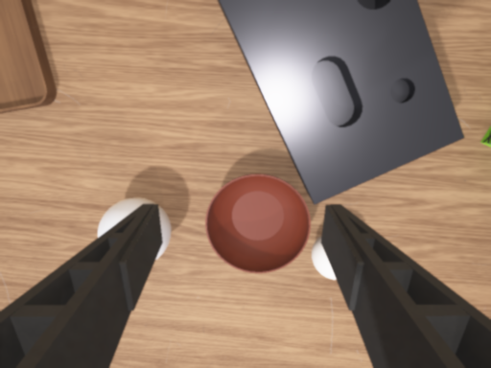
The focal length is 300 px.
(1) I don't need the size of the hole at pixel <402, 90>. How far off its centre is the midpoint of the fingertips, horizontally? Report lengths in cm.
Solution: ~11.7 centimetres
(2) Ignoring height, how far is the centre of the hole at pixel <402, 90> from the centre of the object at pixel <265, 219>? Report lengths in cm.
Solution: ~14.2 centimetres
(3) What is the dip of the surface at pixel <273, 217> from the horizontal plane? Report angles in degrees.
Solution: ~0 degrees
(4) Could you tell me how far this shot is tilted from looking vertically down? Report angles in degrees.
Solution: ~14 degrees
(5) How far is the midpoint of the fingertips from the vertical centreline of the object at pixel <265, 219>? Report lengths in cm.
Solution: ~4.7 centimetres
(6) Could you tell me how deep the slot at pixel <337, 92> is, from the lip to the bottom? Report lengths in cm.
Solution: ~2.0 centimetres
